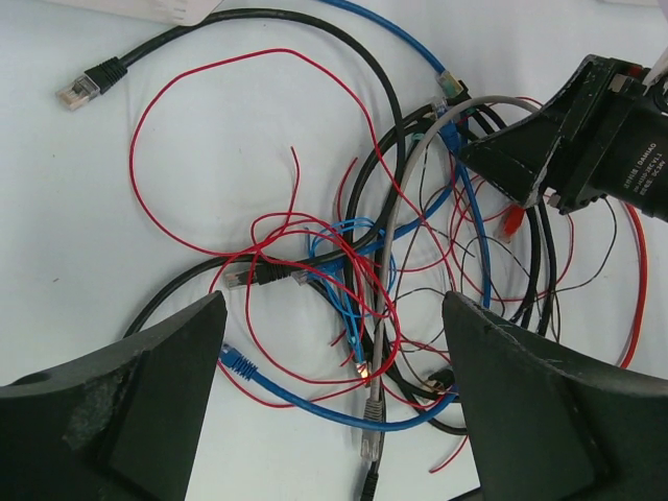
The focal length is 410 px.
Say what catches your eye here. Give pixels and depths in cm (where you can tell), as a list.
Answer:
- grey plug [371, 444]: 31.0 cm
- blue cable [297, 401]

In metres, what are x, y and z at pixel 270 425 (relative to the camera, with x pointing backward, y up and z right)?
(-0.284, -0.120, -0.047)

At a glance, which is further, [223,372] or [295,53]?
[295,53]

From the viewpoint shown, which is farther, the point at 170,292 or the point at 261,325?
the point at 261,325

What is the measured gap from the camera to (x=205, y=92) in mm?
280

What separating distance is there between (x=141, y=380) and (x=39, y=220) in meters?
0.205

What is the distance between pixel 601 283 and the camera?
17.63 inches

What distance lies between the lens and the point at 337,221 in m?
0.315

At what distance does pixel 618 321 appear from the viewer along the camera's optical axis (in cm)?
45.6

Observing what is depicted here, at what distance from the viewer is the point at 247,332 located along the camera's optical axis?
282mm

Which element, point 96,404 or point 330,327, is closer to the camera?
point 96,404

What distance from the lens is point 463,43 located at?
385 mm

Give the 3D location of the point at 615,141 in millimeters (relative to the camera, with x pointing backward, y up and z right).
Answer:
(-254, 71, 175)

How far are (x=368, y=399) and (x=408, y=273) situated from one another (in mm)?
105

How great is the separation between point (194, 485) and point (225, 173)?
207 millimetres

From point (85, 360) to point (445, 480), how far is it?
33.9cm

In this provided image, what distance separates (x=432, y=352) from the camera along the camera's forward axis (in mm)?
344

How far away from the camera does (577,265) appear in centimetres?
43.2
